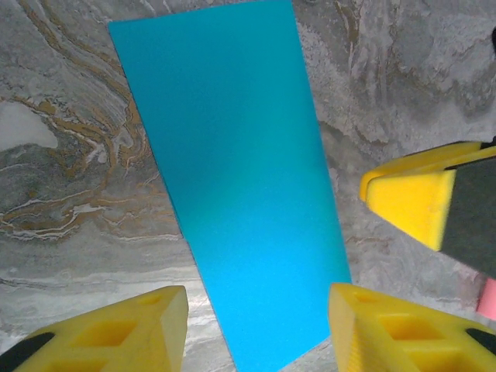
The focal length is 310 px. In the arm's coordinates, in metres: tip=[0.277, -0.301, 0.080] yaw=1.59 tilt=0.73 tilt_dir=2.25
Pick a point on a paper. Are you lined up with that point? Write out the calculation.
Paper: pixel (232, 178)
Going straight down, the gripper lands at: (179, 256)
Error right in the picture ≈ 0.028 m
Error up in the picture ≈ 0.037 m
Picture right, in the arm's axes = (cos(yaw), sin(yaw)) = (cos(1.59), sin(1.59)) = (-0.019, 1.000)
Picture up, in the arm's axes = (-sin(yaw), cos(yaw)) = (-1.000, -0.019)
Move = error right × picture right + error up × picture up = 0.028 × (-0.019, 1.000) + 0.037 × (-1.000, -0.019) = (-0.038, 0.027) m
Target = tip + move = (0.277, -0.301) + (-0.038, 0.027) = (0.239, -0.274) m
Distance to move = √((-0.038)² + 0.027²) = 0.047 m
Lined up (within 0.02 m)? 0.047 ≥ 0.02, so no
